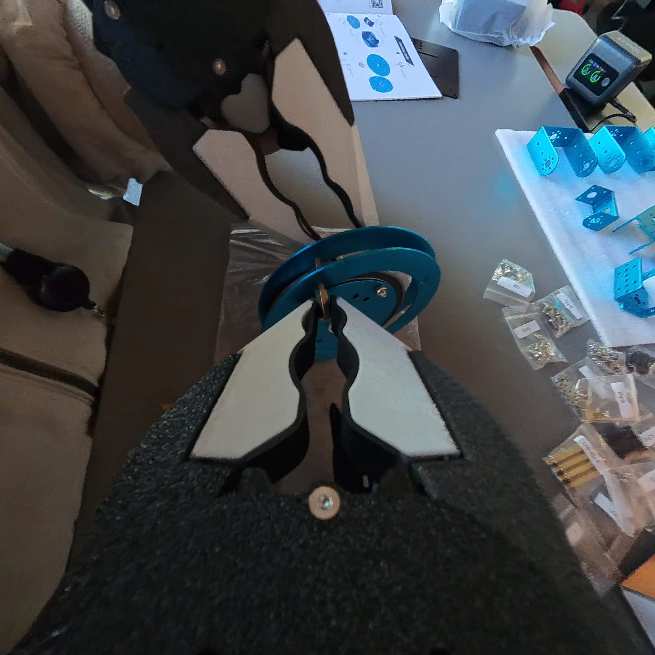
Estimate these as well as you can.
* **the point at (x=653, y=372) depth (from camera) (m):** 0.262
* **direct distance the point at (x=201, y=115)–the point at (x=430, y=304) (m):** 0.222
* **sensor-to-point at (x=201, y=115) distance (m):** 0.136
* **foreground pick, the point at (x=430, y=304) vs the point at (x=531, y=89):** point at (x=430, y=304)
* **the point at (x=584, y=268) rearward offset from the point at (x=31, y=543) (m):** 0.149
